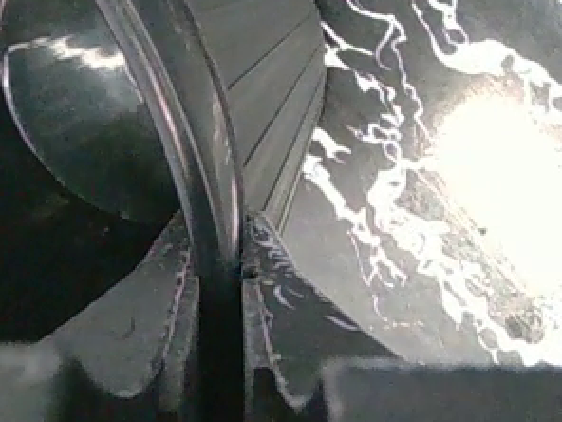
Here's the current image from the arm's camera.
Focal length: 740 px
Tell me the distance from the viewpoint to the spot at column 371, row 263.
The camera is 39.9 cm from the spot at column 371, row 263.

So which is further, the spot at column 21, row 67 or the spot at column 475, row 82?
The spot at column 475, row 82 is the farther one.

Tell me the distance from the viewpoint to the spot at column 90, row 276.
26.9 cm from the camera.

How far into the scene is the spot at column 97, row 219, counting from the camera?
Around 28.7 cm.

